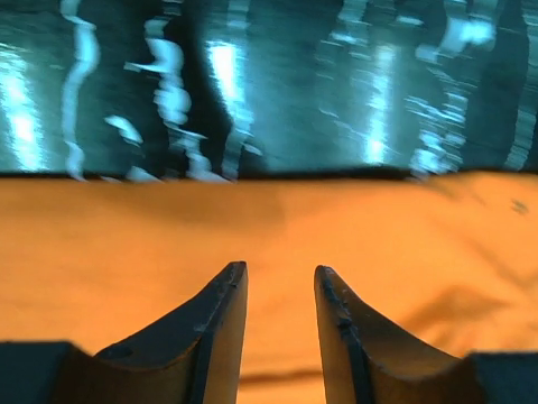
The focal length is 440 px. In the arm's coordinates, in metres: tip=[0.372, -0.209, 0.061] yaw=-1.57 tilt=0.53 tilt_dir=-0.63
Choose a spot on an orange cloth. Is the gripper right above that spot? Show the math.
Orange cloth: at (478, 260)
Going straight down, the gripper lands at: (251, 225)
Gap right in the picture ≈ 0.119 m
Gap up in the picture ≈ -0.035 m
Picture right, in the arm's axes = (cos(yaw), sin(yaw)) = (cos(-1.57), sin(-1.57)) = (0.001, -1.000)
Picture up, in the arm's axes = (-sin(yaw), cos(yaw)) = (1.000, 0.001)
Move = gap right × picture right + gap up × picture up = 0.119 × (0.001, -1.000) + (-0.035) × (1.000, 0.001) = (-0.035, -0.119) m
Goal = tip + move = (0.372, -0.209) + (-0.035, -0.119) = (0.337, -0.328) m
Length of the move = √((-0.035)² + (-0.119)²) = 0.124 m
Lined up (within 0.02 m)? 0.124 ≥ 0.02, so no
